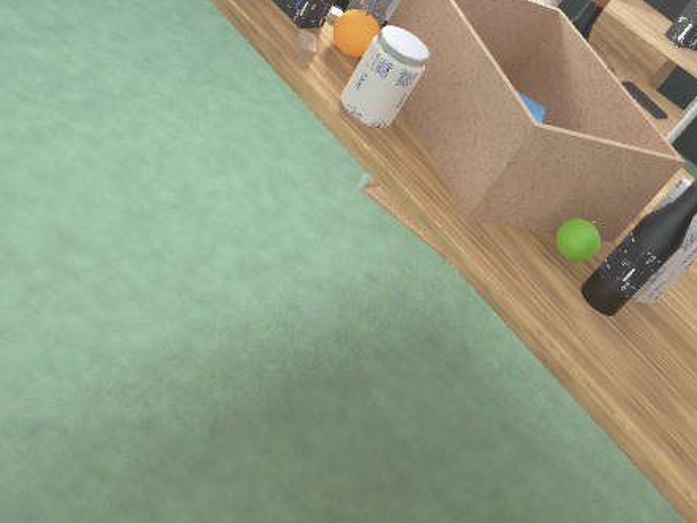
**Question:** Does the point at (614, 215) appear deeper in the image than the bottle @ (647, 248)?
**Answer:** Yes

**Question:** Identify the one closer to the camera: the point at (653, 228) or the point at (595, 217).
**Answer:** The point at (653, 228)

**Question:** What depth would a depth sensor at the camera report for the point at (552, 114)? Report lengths in meters.
**Answer:** 1.47 metres

**Question:** the depth at the point at (544, 173)? Report lengths in meters.
**Answer:** 1.16 metres

**Question:** distance from camera to the point at (460, 48)? Report lengths in meters.
**Answer:** 1.23 metres

**Question:** Estimate depth: the point at (65, 285). Report lengths in meters.
**Answer:** 1.98 metres

**Question:** What's the as-the-crow-flies distance from the bottle @ (647, 248) to the point at (552, 114)? Report lengths in meters.
**Answer:** 0.43 metres

